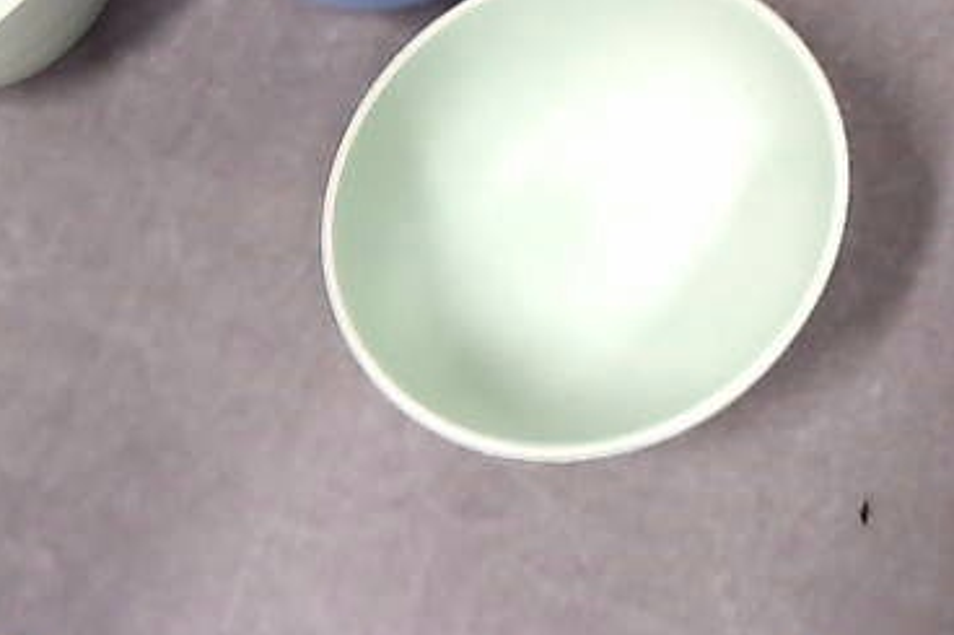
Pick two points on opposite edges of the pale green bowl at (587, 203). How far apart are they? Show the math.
Actual size ≈ 13.9 cm
Opposite edges: (325, 209), (843, 209)
Size in the image = 843 − 325 = 518 px
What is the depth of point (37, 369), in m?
0.409
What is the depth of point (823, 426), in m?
0.323
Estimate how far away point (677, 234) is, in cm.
34.5
